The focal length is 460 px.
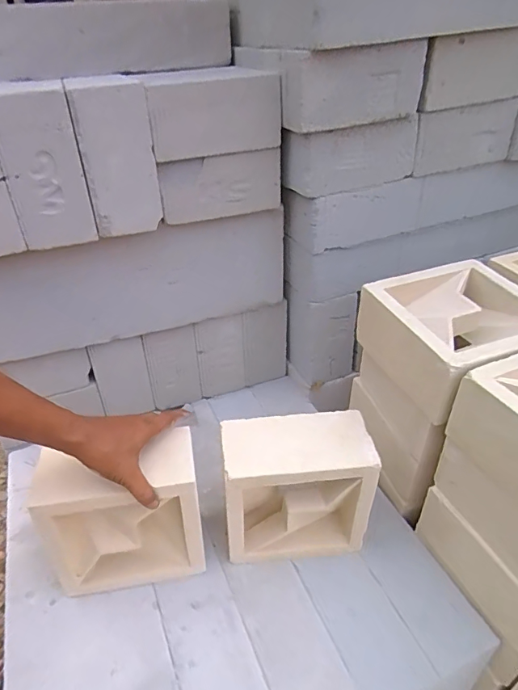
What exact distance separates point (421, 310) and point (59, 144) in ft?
1.723

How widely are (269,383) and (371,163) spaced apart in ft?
1.569

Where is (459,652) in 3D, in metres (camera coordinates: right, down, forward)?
(0.239, 0.368, 0.554)

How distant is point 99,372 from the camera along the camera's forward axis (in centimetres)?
82.7

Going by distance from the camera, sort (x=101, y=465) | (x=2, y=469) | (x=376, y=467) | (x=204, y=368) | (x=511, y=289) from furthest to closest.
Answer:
(x=2, y=469) → (x=204, y=368) → (x=511, y=289) → (x=376, y=467) → (x=101, y=465)

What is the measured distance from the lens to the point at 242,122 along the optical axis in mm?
633

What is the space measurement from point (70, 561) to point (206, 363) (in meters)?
0.426

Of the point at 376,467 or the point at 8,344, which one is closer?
the point at 376,467

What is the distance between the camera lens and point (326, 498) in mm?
611

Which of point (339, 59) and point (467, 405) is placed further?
point (339, 59)

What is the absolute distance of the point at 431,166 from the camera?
77.2cm

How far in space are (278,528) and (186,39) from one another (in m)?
0.761

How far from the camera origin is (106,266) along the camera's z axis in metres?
0.689

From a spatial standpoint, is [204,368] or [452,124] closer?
[452,124]

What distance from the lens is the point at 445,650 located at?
557 millimetres

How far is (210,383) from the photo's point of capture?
934 mm

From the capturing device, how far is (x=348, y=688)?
0.534 metres

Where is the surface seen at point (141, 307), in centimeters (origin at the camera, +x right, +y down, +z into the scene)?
(-20.1, -6.3, 76.3)

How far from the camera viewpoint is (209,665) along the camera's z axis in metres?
0.552

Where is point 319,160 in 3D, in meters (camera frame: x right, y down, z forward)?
(0.089, -0.275, 0.683)

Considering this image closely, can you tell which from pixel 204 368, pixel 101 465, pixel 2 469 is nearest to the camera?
pixel 101 465

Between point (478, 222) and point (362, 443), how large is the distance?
0.525m

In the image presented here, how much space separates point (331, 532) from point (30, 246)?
1.943 ft
